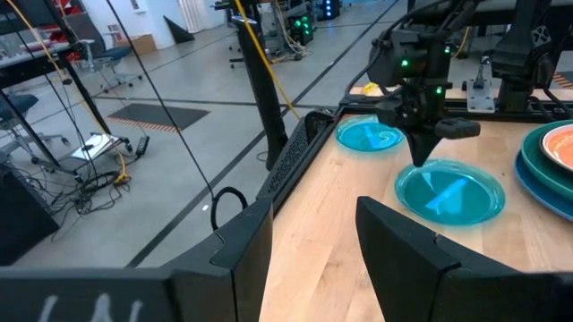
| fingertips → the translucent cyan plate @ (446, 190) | 444 mm |
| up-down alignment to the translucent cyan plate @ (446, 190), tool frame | 149 mm down |
